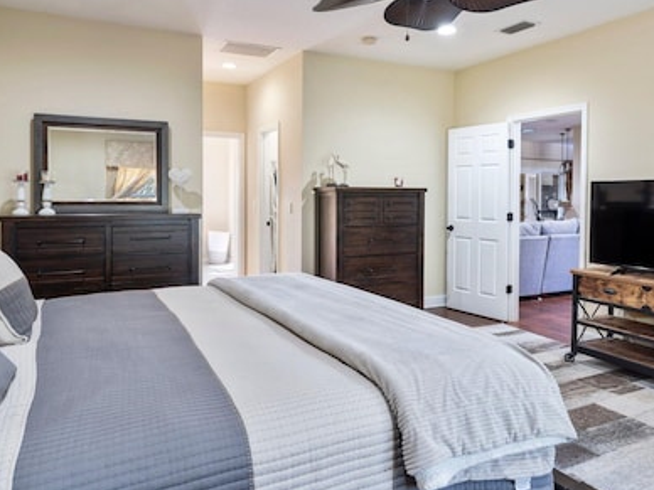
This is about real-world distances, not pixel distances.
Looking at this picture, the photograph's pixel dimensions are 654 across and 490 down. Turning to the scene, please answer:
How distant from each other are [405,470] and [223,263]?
7637 millimetres

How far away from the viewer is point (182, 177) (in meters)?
4.56

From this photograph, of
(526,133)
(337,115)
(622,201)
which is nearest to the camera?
(622,201)

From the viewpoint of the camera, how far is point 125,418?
4.02ft

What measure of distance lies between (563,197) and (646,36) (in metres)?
7.14

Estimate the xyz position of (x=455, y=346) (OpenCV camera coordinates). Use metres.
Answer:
(0.41, 0.31, 1.63)

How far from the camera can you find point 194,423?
1.21m

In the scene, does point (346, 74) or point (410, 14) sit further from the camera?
point (346, 74)

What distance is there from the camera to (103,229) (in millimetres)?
4053

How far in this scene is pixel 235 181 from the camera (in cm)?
705

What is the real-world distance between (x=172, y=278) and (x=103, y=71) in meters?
1.83

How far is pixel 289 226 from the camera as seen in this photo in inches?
219

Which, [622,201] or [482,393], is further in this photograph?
[622,201]

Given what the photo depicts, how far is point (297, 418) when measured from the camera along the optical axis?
1262mm

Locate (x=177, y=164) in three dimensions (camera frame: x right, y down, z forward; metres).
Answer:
(-1.33, -0.73, 4.60)

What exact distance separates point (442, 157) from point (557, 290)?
7.40 ft

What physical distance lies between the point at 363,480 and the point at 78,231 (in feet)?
11.2

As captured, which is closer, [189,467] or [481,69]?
[189,467]

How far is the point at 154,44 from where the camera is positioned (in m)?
4.40

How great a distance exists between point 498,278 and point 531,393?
12.9 ft

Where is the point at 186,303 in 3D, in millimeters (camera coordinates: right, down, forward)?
(-674, 277, 2519)

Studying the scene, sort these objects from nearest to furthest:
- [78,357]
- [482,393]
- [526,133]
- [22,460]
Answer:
[22,460], [482,393], [78,357], [526,133]

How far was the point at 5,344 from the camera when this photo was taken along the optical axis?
6.05 ft
